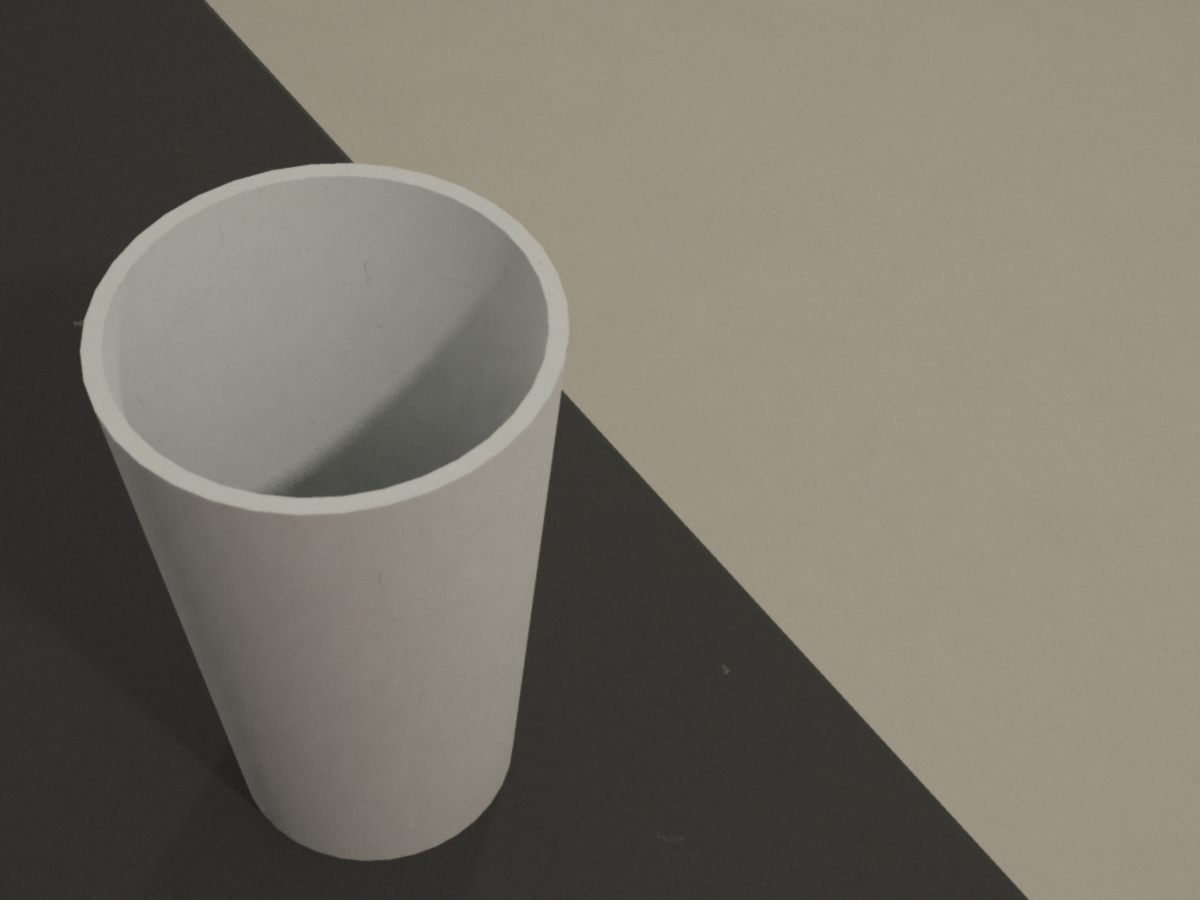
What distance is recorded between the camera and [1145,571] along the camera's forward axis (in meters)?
1.276

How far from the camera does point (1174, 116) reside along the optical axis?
153.9cm

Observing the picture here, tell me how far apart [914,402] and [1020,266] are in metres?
0.145

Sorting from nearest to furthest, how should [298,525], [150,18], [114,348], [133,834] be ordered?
[298,525] → [114,348] → [133,834] → [150,18]

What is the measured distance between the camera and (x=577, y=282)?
1427 millimetres

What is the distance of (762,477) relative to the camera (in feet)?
4.331

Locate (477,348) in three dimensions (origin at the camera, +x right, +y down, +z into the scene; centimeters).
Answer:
(-2.0, -1.7, 36.6)

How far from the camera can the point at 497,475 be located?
1.045ft

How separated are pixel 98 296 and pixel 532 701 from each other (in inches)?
5.11

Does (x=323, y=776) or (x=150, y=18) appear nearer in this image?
(x=323, y=776)

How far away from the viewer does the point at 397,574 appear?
32.3 cm

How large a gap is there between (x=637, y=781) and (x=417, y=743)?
59 millimetres

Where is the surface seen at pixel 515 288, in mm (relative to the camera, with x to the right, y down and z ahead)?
(-13, -26, 348)

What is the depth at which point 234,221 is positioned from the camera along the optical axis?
0.352m

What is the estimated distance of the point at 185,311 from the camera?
0.354 m

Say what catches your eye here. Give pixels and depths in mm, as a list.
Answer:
- cup [339,396]: 384 mm

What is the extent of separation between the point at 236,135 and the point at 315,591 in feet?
0.757

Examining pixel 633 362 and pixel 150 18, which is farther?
pixel 633 362
